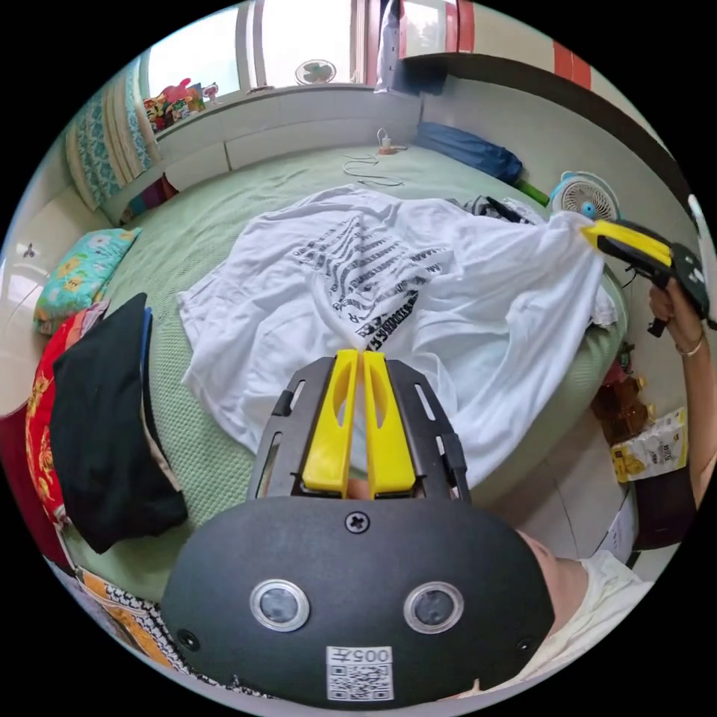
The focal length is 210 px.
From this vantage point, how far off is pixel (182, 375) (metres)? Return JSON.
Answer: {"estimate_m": 0.269}
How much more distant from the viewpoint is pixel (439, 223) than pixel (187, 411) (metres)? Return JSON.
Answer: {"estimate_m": 0.119}
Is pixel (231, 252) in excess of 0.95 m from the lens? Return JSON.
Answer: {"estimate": false}
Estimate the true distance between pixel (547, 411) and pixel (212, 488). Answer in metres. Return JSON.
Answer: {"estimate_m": 0.523}
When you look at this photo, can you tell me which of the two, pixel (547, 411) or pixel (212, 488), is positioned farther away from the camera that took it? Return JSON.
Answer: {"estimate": "pixel (547, 411)"}
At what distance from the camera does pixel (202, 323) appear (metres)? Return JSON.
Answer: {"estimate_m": 0.310}
